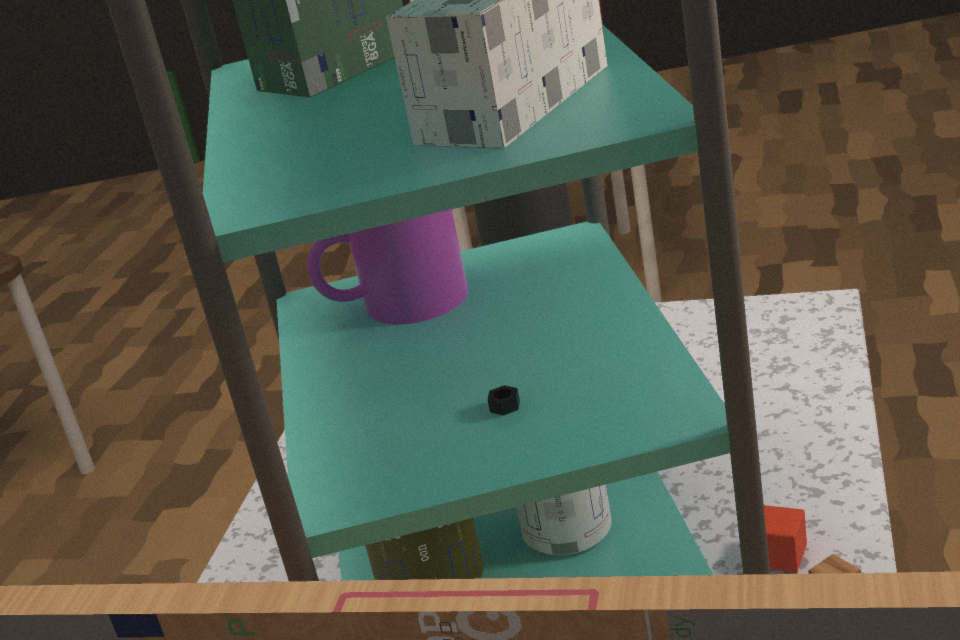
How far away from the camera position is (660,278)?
111.25 inches

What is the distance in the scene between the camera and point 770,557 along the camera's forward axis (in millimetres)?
977

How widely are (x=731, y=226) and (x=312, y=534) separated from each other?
11.94 inches

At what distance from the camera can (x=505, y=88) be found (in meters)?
0.703

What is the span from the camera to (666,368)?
2.814 feet

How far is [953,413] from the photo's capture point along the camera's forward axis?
2.186 metres

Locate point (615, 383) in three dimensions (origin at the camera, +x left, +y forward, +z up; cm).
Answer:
(-9.0, 85.3, -4.2)

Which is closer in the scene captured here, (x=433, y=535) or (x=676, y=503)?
(x=433, y=535)

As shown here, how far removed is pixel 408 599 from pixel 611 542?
512 mm

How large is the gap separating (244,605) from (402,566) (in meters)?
0.420

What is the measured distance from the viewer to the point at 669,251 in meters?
2.937

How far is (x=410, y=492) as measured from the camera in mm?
783

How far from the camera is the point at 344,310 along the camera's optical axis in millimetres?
1025

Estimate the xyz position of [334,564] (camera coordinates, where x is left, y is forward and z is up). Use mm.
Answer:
(123, 1088, -207)

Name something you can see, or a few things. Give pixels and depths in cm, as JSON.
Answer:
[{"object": "box", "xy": [491, 65], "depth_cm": 68.8}, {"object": "mug", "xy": [400, 269], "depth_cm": 96.2}]

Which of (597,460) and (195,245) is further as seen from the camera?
(597,460)

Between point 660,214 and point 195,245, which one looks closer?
point 195,245

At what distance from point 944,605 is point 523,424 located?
1.259 ft
